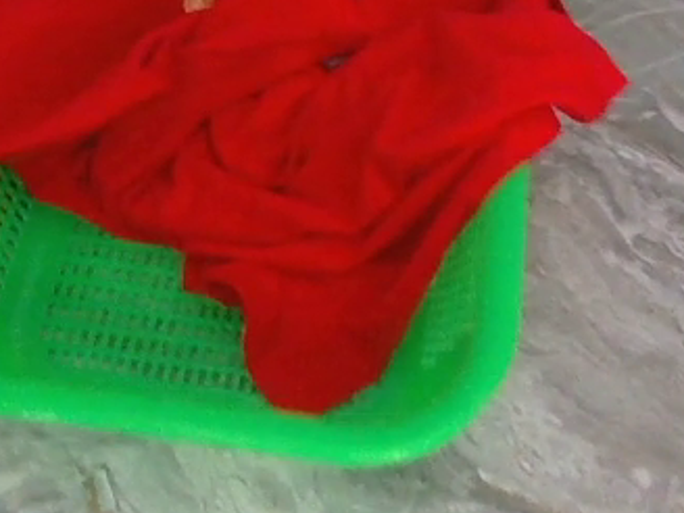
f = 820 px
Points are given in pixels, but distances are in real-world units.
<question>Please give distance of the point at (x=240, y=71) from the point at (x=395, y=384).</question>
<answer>7.0 inches</answer>
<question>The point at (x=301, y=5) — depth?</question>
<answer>17.4 inches</answer>
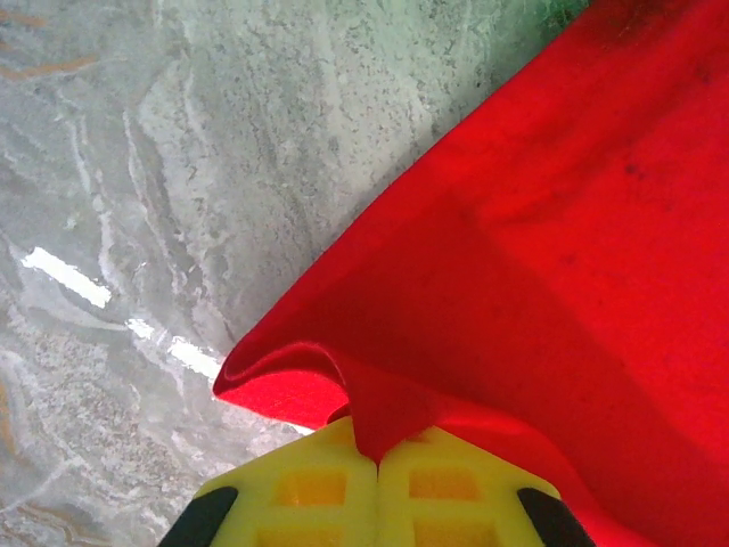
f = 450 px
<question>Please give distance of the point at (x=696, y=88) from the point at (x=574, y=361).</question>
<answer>4.6 inches</answer>
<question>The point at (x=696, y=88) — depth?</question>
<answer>6.4 inches</answer>
